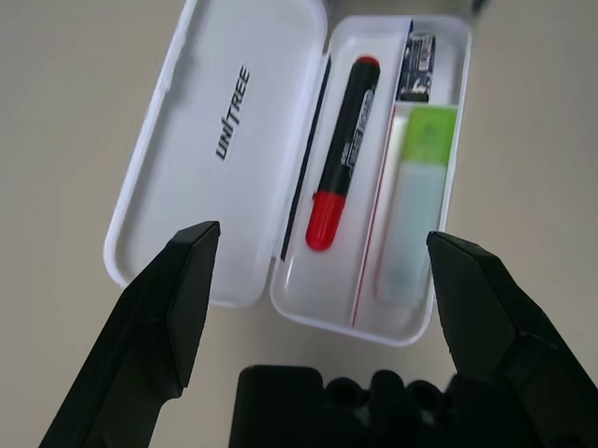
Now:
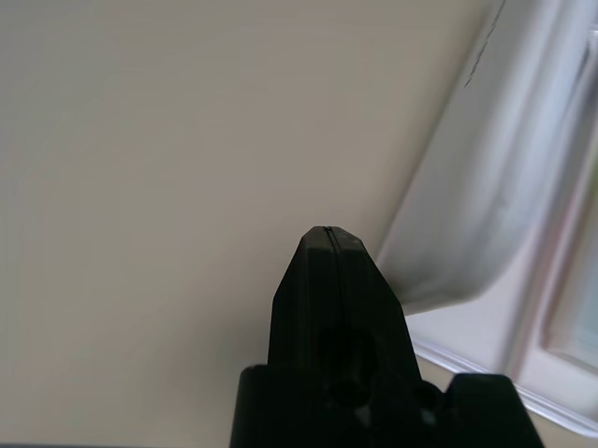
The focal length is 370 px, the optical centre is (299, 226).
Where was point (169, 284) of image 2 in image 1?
hidden
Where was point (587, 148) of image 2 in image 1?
[387, 149]
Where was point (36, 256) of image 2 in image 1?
[22, 306]
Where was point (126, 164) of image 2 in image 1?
[70, 220]
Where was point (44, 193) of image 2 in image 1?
[13, 255]
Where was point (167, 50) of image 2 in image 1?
[78, 113]
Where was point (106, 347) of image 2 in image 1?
hidden
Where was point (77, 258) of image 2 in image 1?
[53, 301]
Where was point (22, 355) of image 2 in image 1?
[34, 378]
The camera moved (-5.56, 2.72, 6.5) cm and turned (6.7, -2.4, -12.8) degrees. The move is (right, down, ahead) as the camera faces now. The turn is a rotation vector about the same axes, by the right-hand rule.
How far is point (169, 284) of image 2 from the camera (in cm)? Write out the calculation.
Same point in image 1: hidden, so can't triangulate
Depth ~ 17.4 cm
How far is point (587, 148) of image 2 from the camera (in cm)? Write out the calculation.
Same point in image 1: (387, 149)
Lens distortion: small
Corrected for the turn = (387, 149) rotated by (-6.7, 2.4, 12.8) degrees = (412, 215)
Disparity in x = 412 - 587 = -175 px
Pixels from centre = 412 - 299 = 113 px
Depth = (focal length * move right - pixels from centre * move ahead) / disparity = (370 * (-5.56) - 113 * 6.5) / (-175) = (-2057.2 - 734.5) / (-175) = -2791.7 / (-175) = 16.0 cm
